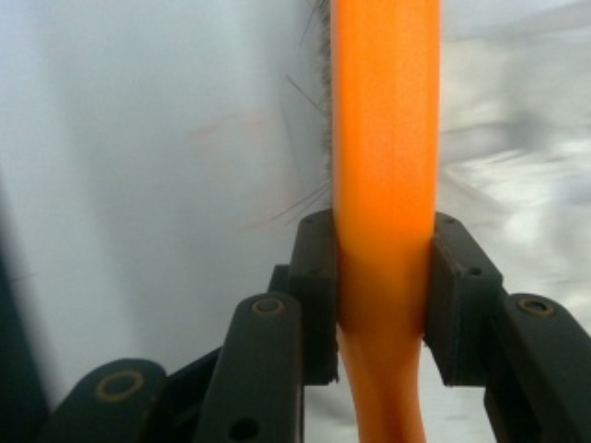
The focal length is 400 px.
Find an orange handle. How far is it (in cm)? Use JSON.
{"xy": [383, 30], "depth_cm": 7.8}
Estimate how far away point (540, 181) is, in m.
0.161
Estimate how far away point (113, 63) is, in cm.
15.5
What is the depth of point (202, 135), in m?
0.157
